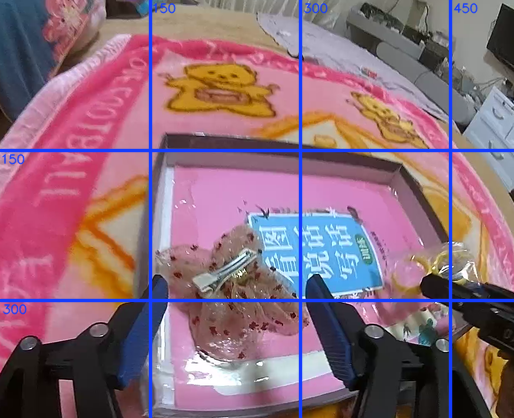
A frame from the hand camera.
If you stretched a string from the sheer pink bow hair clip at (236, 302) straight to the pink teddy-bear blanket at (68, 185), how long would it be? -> about 199 millimeters
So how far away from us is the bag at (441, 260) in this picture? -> about 182 millimeters
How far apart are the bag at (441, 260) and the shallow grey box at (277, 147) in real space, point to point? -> about 196 millimeters
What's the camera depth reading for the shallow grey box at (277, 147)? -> about 265 millimeters
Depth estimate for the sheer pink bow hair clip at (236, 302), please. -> about 145 millimeters
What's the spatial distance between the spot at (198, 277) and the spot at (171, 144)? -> about 143 millimeters
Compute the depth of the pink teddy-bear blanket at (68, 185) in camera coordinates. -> about 205 millimeters
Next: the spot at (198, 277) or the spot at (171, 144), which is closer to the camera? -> the spot at (198, 277)
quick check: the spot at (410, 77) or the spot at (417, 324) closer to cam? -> the spot at (417, 324)
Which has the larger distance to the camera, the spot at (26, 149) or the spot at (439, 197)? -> the spot at (439, 197)
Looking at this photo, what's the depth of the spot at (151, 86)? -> about 350 millimeters
